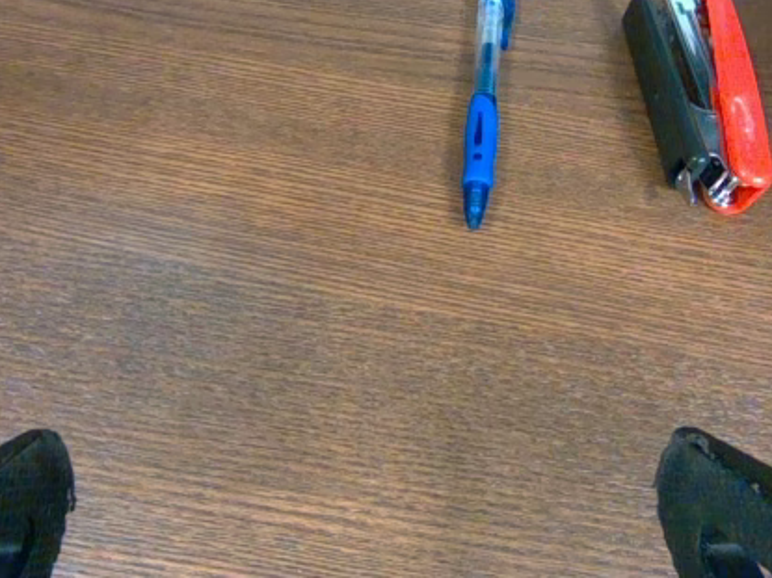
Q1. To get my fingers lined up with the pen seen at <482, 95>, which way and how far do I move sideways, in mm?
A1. right by 43 mm

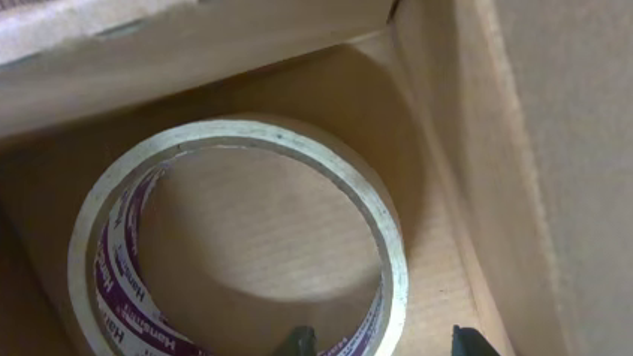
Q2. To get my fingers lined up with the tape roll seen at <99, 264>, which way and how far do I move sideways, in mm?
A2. left by 79 mm

